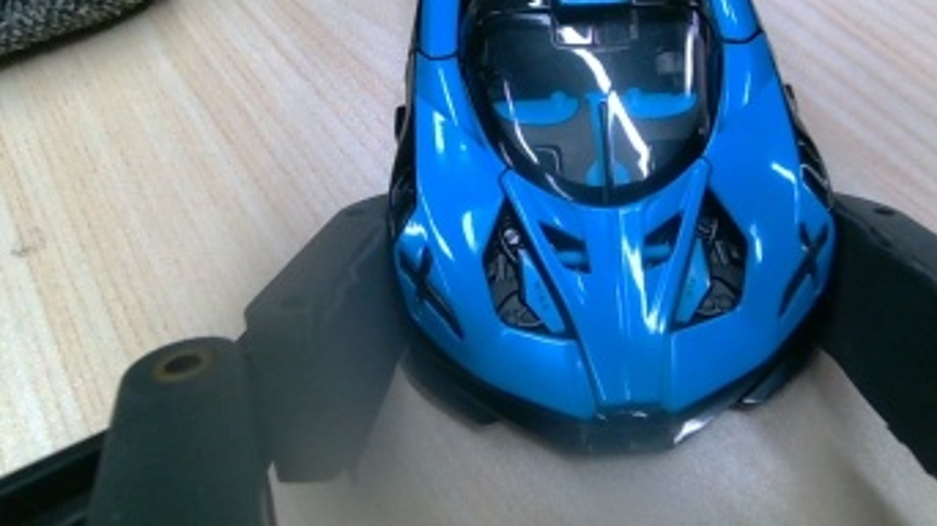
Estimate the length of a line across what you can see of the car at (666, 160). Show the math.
Real size ≈ 5.8 cm
Opposite edges: (398, 160), (820, 160)
Apparent size = 820 - 398 = 422 px
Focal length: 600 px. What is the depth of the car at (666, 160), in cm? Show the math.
Depth = focal length × real size / apparent size = 600 × 5.8 / 422 = 8.2 cm
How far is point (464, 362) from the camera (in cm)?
7.4
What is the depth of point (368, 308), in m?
0.075
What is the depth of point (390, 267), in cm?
8.0
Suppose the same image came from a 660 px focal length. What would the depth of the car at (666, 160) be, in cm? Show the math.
Depth = focal length × real size / apparent size = 660 × 5.8 / 422 = 9.1 cm
